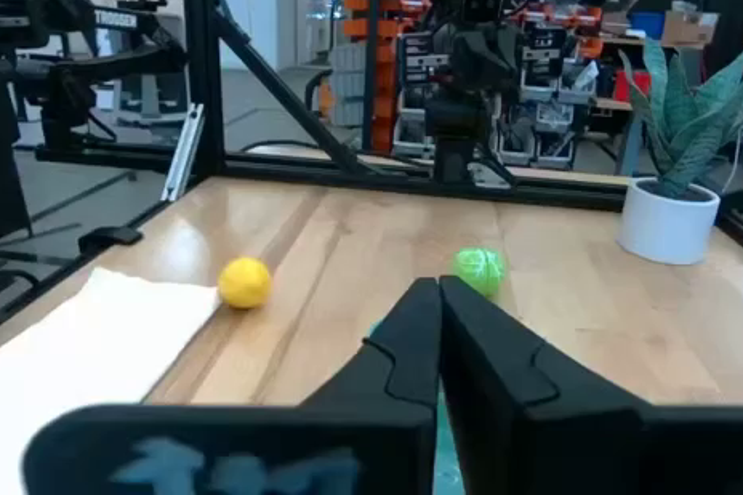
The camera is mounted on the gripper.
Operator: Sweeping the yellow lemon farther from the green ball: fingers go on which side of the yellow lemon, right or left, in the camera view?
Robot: right
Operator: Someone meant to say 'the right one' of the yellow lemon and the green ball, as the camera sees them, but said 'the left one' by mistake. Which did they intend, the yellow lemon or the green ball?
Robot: the green ball
